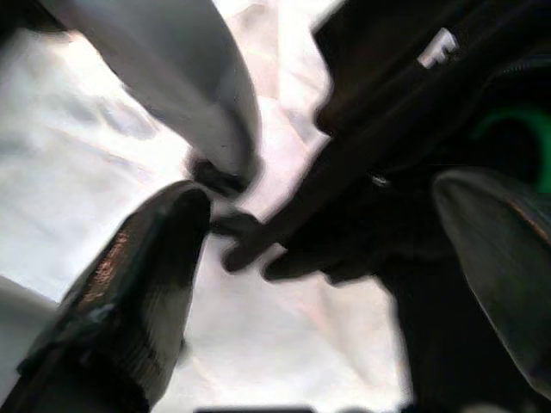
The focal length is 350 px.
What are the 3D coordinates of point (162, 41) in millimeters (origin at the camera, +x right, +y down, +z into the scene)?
(-57, -81, 172)

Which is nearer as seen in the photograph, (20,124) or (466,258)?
(466,258)

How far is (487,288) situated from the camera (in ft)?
0.28

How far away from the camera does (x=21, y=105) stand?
2.672ft

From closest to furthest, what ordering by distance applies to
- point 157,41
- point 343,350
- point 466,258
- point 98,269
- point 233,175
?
point 98,269, point 466,258, point 157,41, point 233,175, point 343,350

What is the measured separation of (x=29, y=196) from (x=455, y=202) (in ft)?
3.06

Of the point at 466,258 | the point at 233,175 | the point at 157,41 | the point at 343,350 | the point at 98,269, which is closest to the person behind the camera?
the point at 98,269

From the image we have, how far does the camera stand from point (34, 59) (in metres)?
0.86

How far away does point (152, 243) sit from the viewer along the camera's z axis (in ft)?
0.22

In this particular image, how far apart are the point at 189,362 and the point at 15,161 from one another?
617 mm

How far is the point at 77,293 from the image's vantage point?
0.06 meters

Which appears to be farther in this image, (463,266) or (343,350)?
(343,350)

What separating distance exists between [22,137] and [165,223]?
94.6 centimetres

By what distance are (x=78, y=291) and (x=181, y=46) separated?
6.22 inches

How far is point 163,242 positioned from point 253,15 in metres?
1.01

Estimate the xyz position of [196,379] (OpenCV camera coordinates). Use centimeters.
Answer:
(-15.6, 34.6, 67.0)

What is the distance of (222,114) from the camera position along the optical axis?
245mm

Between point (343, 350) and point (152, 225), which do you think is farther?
point (343, 350)

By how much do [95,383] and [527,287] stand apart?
0.288 ft

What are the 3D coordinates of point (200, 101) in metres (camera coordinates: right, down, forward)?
(-0.050, -0.068, 0.226)

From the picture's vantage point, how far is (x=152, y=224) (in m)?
0.07

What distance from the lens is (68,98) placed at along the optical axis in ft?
2.72

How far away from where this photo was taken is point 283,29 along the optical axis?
943 mm
